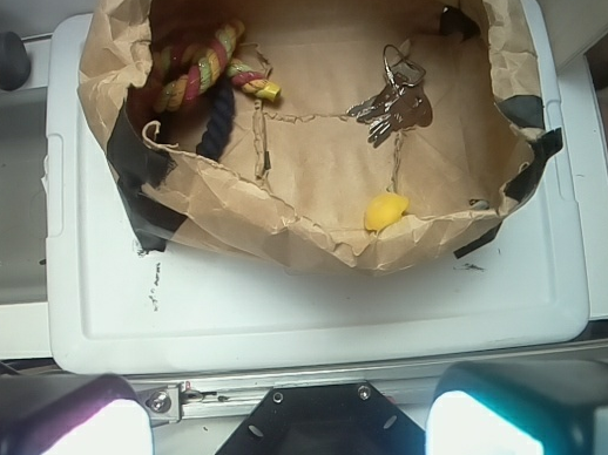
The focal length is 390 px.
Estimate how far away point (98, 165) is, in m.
0.303
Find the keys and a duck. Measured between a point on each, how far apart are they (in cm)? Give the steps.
Keys: at (393, 102), depth ~ 29.2 cm
Duck: at (386, 211), depth ~ 26.8 cm
Difference across the image ~ 8.8 cm
Depth difference = 29.2 - 26.8 = 2.4 cm
Distance = sqrt(difference across the image**2 + depth difference**2) = sqrt(8.8**2 + 2.4**2) = 9.1 cm
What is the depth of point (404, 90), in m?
0.292
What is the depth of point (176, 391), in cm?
28.5
